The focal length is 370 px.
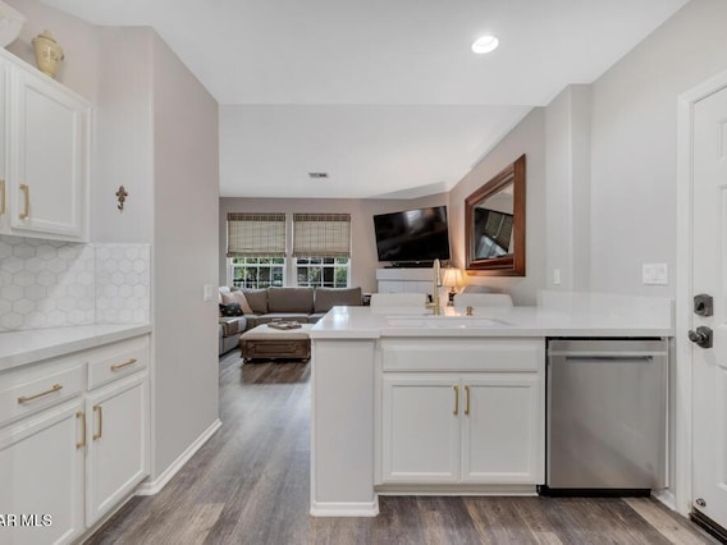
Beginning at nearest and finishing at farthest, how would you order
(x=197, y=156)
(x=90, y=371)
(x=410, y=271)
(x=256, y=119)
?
(x=90, y=371), (x=197, y=156), (x=256, y=119), (x=410, y=271)

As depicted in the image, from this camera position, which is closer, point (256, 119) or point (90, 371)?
point (90, 371)

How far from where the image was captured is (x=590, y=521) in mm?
1730

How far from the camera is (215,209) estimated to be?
9.40 ft

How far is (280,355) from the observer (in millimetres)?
4676

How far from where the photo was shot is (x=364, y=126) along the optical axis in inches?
141

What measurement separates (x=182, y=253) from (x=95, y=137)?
0.76m

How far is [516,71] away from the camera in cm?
237

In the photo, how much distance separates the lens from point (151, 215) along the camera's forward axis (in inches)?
79.5

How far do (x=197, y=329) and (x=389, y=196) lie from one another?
15.9ft

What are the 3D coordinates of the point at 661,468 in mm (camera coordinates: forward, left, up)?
(1843, -1495, -986)

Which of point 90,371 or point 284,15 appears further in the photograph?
point 284,15

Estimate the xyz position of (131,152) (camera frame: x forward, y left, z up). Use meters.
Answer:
(2.03, 1.26, 0.65)

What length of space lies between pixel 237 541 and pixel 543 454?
1.49 metres

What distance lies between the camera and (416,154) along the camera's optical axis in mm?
4454

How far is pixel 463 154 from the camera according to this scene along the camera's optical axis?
446cm

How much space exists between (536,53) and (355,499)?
2639mm

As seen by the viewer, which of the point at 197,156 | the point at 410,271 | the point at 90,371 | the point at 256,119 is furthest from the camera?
the point at 410,271

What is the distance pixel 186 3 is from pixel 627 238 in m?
2.67

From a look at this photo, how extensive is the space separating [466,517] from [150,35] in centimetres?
297

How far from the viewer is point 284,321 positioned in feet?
19.6

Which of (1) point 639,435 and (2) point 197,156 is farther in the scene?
(2) point 197,156

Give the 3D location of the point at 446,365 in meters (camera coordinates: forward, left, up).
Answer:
(1.83, -0.41, -0.46)
